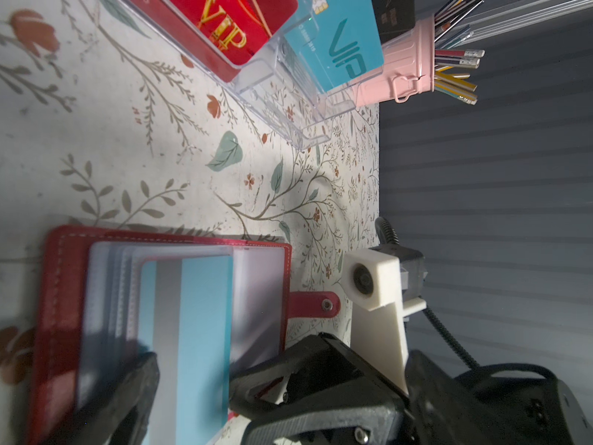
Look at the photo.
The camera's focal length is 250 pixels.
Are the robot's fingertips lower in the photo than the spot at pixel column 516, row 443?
no
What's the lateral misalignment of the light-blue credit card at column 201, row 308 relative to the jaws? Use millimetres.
37 millimetres to the left
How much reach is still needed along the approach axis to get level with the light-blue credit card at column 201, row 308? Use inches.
1.2 inches
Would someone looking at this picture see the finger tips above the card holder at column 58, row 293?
no
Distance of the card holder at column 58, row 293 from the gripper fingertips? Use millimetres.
78 millimetres
